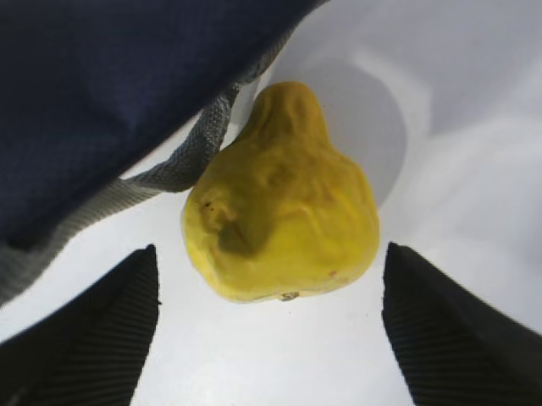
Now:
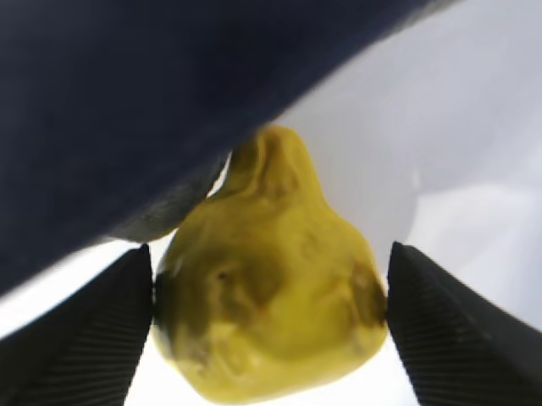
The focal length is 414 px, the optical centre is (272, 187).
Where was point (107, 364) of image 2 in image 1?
on the gripper
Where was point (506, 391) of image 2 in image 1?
on the gripper
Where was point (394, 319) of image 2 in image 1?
on the gripper
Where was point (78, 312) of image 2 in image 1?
on the gripper
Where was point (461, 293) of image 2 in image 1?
on the gripper
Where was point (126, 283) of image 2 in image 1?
on the gripper
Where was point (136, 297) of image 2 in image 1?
on the gripper
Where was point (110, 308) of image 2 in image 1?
on the gripper
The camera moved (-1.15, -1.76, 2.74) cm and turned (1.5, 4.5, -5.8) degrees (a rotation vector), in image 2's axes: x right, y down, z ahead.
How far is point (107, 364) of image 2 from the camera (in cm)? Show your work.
In image 1: it moves with the camera, so can't triangulate
Depth ≈ 9.0 cm
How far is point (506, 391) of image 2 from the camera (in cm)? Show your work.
In image 1: it moves with the camera, so can't triangulate
Depth ≈ 6.4 cm
